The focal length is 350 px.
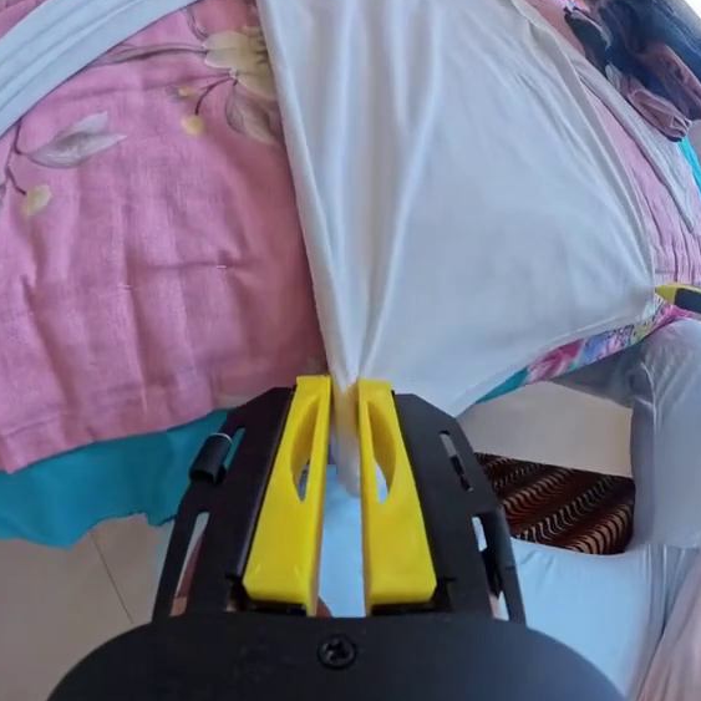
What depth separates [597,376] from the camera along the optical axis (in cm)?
62.4

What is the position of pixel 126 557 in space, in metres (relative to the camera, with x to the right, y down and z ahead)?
(-0.496, 0.444, 0.591)

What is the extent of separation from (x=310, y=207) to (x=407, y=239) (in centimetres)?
6.6

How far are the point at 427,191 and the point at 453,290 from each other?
0.07m

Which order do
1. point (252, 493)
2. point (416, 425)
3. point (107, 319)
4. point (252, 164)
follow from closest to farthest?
point (252, 493), point (416, 425), point (107, 319), point (252, 164)

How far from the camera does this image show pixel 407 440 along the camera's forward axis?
0.09 metres

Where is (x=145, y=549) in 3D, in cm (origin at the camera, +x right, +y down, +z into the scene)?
(-45.3, 42.8, 61.0)

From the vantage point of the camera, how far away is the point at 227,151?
185 millimetres

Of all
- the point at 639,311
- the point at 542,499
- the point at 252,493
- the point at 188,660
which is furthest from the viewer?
the point at 542,499

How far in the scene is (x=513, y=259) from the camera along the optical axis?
0.25 m

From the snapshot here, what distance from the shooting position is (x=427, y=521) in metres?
0.07

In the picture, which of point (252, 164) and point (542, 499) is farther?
point (542, 499)

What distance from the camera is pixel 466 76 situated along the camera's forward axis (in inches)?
10.34

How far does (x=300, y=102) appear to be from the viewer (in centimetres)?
19.6

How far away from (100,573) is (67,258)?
0.80 meters

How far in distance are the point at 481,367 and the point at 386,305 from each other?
0.09 m

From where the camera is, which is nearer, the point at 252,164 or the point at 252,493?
the point at 252,493

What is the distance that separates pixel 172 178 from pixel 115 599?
877mm

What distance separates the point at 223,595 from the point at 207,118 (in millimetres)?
240

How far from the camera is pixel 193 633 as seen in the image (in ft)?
0.14

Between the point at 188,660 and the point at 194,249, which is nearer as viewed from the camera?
the point at 188,660

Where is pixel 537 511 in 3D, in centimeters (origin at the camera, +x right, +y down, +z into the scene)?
(28.6, 23.9, 45.4)

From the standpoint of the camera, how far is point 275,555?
6.3cm
